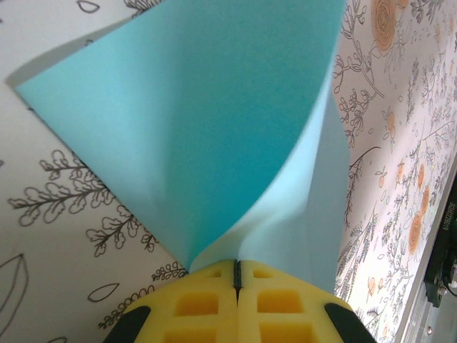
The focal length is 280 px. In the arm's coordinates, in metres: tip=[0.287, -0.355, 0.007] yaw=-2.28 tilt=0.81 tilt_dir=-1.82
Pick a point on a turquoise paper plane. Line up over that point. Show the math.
Turquoise paper plane: at (214, 128)
Going straight down, the gripper lands at: (230, 270)
Offset right in the picture ≈ -0.011 m
Offset up in the picture ≈ 0.048 m
Picture right, in the arm's axes = (cos(yaw), sin(yaw)) = (cos(-2.28), sin(-2.28)) = (-0.651, -0.759)
Picture up, in the arm's axes = (-sin(yaw), cos(yaw)) = (0.759, -0.651)
Move = offset right × picture right + offset up × picture up = -0.011 × (-0.651, -0.759) + 0.048 × (0.759, -0.651) = (0.044, -0.023) m
New position = tip + move = (0.287, -0.355) + (0.044, -0.023) = (0.331, -0.378) m
Length of the move = √(0.044² + (-0.023)²) = 0.050 m
Lined up to begin with (within 0.02 m)? 0.050 ≥ 0.02, so no
